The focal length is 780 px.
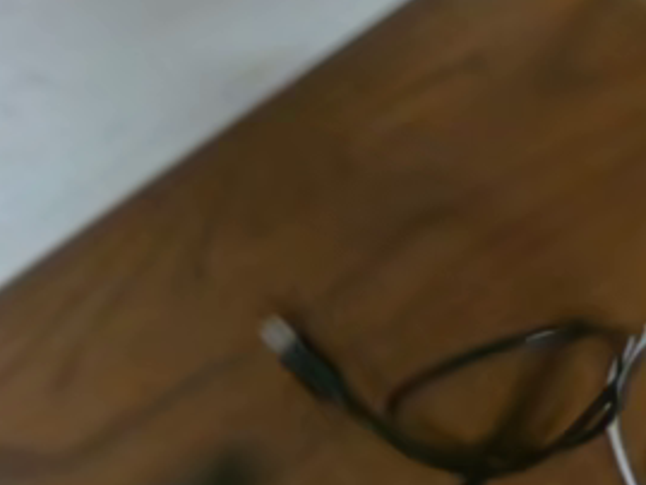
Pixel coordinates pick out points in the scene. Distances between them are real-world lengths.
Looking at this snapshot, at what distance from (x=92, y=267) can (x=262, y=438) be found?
4.78 inches

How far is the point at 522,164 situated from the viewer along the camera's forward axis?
14.92 inches

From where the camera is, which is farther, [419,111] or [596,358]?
[419,111]

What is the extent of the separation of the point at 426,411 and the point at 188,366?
110 millimetres

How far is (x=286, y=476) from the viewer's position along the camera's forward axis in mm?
335

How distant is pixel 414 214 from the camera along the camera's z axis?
37.7 centimetres

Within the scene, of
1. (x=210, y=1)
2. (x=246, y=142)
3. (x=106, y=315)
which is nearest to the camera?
(x=210, y=1)

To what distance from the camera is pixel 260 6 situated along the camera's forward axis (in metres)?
0.377

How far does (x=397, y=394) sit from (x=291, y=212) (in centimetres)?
10.6

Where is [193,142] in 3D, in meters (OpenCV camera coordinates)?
(-0.064, -0.051, 0.411)

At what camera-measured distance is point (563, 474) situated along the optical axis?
313 mm

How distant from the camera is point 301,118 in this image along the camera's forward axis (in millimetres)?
413

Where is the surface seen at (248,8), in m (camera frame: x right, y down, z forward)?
(-0.033, -0.110, 0.374)

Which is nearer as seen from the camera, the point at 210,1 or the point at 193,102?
the point at 210,1

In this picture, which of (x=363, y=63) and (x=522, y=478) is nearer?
(x=522, y=478)

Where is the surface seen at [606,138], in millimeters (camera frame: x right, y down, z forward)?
(143, -53, 377)

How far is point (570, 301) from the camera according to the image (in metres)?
0.344

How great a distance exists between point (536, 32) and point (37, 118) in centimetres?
25.1

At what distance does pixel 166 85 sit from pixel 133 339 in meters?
0.118

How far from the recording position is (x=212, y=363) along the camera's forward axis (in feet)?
1.188

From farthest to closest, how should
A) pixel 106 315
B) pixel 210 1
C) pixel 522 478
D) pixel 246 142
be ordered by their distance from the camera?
1. pixel 246 142
2. pixel 106 315
3. pixel 210 1
4. pixel 522 478

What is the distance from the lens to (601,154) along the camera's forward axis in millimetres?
373

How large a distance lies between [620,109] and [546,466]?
0.186 meters
